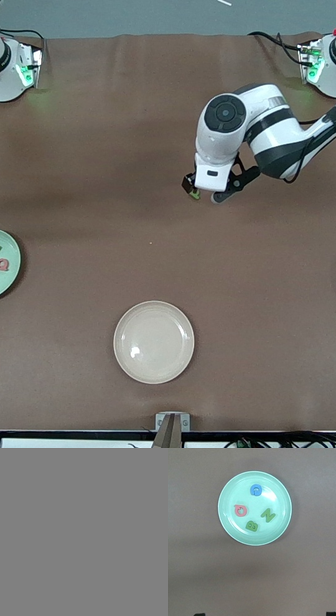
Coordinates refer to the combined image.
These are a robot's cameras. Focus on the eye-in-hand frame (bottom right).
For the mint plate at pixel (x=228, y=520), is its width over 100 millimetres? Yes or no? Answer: yes
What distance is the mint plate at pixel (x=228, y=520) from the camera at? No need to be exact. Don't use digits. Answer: five hundred sixty-three millimetres
